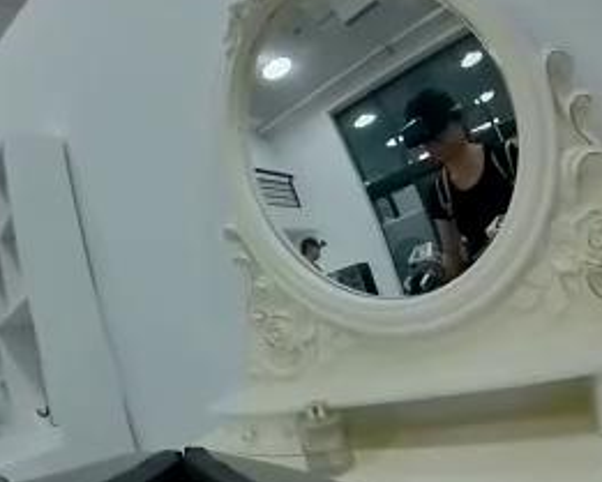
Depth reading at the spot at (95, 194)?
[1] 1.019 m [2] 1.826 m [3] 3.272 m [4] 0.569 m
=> [1]
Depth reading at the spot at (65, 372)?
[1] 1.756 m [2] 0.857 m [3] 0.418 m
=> [2]
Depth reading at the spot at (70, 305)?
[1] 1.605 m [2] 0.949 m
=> [2]
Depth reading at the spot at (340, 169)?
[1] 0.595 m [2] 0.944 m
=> [1]
